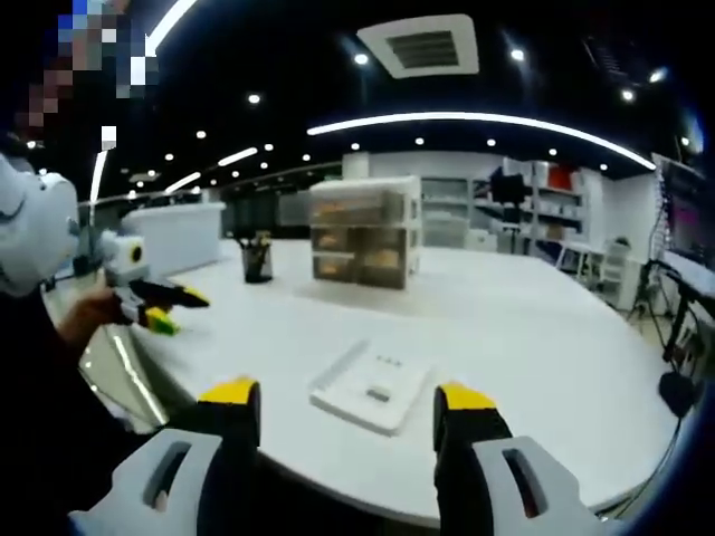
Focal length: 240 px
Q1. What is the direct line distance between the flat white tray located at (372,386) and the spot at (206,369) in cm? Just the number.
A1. 19.5

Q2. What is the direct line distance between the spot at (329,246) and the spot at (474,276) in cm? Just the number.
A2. 41.1

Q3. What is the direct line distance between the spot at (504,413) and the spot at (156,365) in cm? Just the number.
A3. 40.7

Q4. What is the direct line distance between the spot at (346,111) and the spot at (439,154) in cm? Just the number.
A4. 251.2

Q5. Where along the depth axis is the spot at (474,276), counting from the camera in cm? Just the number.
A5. 60.8

